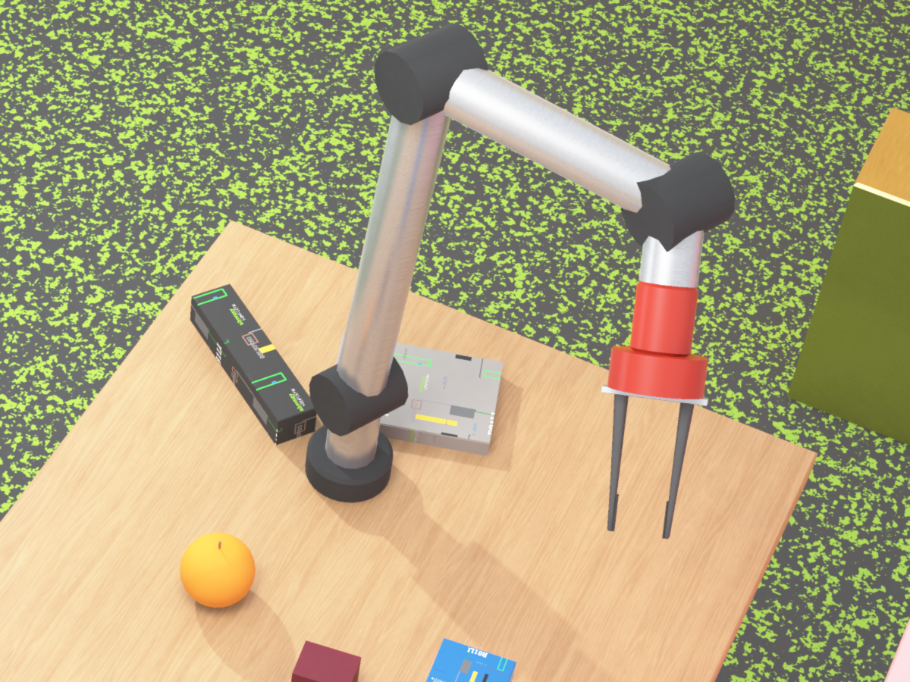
So is the box at (253, 364) further from the camera than 5 meters, would you say?
no
So is the spot at (235, 386) further from the camera than 1 meter, would you say?
yes
So is the spot at (638, 100) further from the camera than 2.9 meters, would you say?
yes
So is the spot at (156, 378) further from the camera than 7 meters, would you say?
no
So is the spot at (463, 653) further from the camera than 4.2 meters, would you say?
no
So is the spot at (639, 370) further from the camera than 1 meter, would you say?
yes
For the log: distance between the spot at (423, 113) and the spot at (639, 370)? Tell me briefly.
approx 0.3 meters
Tell me which of the spot at (423, 113) and the spot at (183, 263) sits nearer to the lens. Tell me briefly.
It looks like the spot at (423, 113) is nearer.
